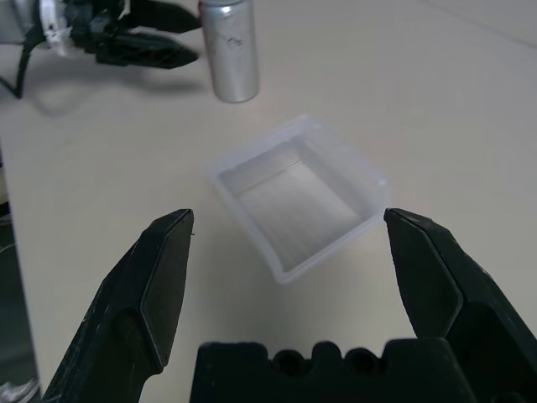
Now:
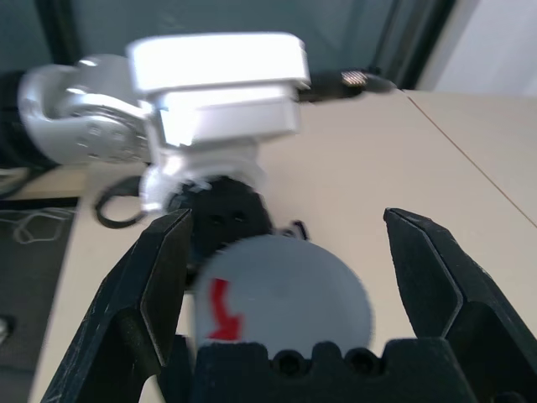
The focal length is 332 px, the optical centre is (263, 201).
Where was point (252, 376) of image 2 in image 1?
on the gripper
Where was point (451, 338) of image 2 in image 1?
on the gripper
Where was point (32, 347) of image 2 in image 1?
hidden
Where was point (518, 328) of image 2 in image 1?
on the gripper
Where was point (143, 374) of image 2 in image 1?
on the gripper
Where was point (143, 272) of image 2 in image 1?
on the gripper
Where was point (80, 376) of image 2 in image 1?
on the gripper
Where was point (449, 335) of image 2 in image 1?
on the gripper
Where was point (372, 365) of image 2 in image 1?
on the gripper
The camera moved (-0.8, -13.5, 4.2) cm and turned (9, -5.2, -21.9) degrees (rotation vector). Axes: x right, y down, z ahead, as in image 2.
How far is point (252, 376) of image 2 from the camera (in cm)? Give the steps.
Same point in image 1: it moves with the camera, so can't triangulate
Depth ≈ 5.7 cm
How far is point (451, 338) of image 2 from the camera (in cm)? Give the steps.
Same point in image 1: it moves with the camera, so can't triangulate
Depth ≈ 7.9 cm
